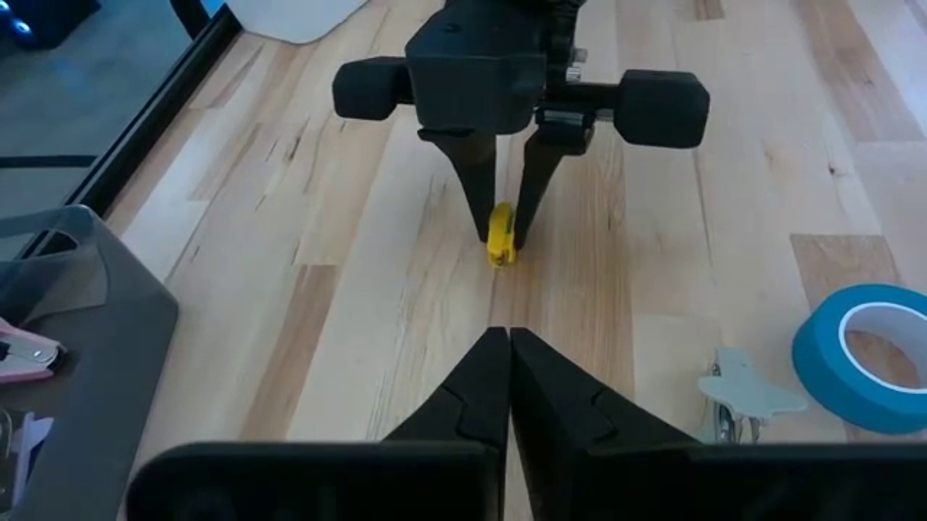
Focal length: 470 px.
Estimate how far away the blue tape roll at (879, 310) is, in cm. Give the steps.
True span ≈ 6.3 cm
Edges: (859, 285), (859, 426)
Apparent span = 426 − 285 = 141 px
Distance = focal length × true span ÷ apparent span = 470 × 6.3 ÷ 141 = 21.0 cm
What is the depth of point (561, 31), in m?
0.215
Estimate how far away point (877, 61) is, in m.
0.331
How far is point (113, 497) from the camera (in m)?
0.235
